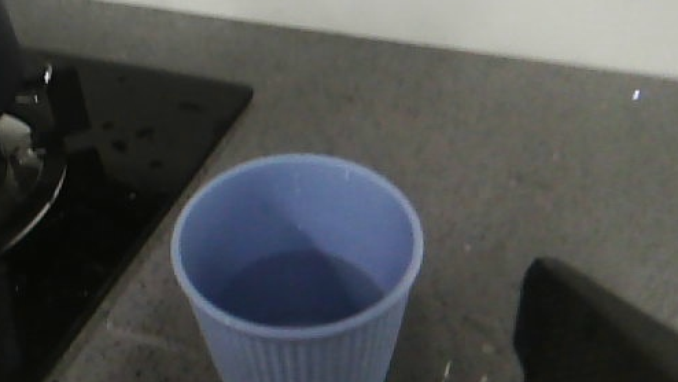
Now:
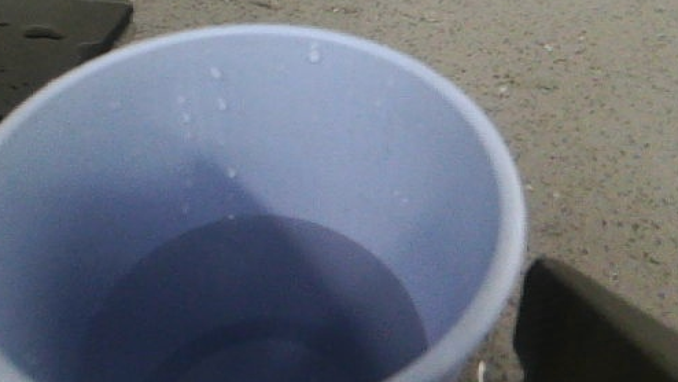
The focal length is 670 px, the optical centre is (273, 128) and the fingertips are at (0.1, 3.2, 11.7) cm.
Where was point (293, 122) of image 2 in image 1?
[333, 209]
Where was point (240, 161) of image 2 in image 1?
[304, 222]
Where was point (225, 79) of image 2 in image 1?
[299, 187]
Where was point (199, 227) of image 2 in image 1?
[282, 251]
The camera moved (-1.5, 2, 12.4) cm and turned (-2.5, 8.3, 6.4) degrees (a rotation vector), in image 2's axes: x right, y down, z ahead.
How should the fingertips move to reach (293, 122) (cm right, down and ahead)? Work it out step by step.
Match in image 1: (333, 209)
Lens distortion: small
With the camera's turn undone = (333, 209) rotated by (2.5, -8.3, -6.4) degrees = (243, 178)
Parallax in y = 178 - 122 = 56 px
Pixels from centre = 178 - 128 = 50 px
Depth = (focal length * move down - pixels from centre * move ahead) / parallax = (670 * 2 - 50 * 12.4) / 56 = (1340 - 620) / 56 = 720 / 56 = 12.9 cm
Right of the camera = (x - centre x) * depth / focal length = (293 - 273) * 12.9 / 670 = 0.4 cm
Down from the camera = (y - centre y) * depth / focal length = (122 - 128) * 12.9 / 670 = -0.1 cm
Offset = (right, down, depth) - fingertips = (0.4, -0.1, 12.9) - (0.1, 3.2, 11.7) = (0.3, -3.3, 1.2) cm
Between the fingers? no
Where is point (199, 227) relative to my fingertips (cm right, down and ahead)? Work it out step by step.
Match in image 1: (282, 251)
Lens distortion: small
With the camera's turn undone = (282, 251) rotated by (2.5, -8.3, -6.4) degrees = (197, 225)
Parallax in x = 197 - 199 = -2 px, too small to triangulate
Estimated depth ~ 14.8 cm
Right of the camera = (x - centre x) * depth / focal length = (199 - 273) * 14.8 / 670 = -1.6 cm
Down from the camera = (y - centre y) * depth / focal length = (227 - 128) * 14.8 / 670 = 2.2 cm
Offset = (right, down, depth) - fingertips = (-1.6, 2.2, 14.8) - (0.1, 3.2, 11.7) = (-1.7, -1.0, 3.1) cm
Between the fingers? no
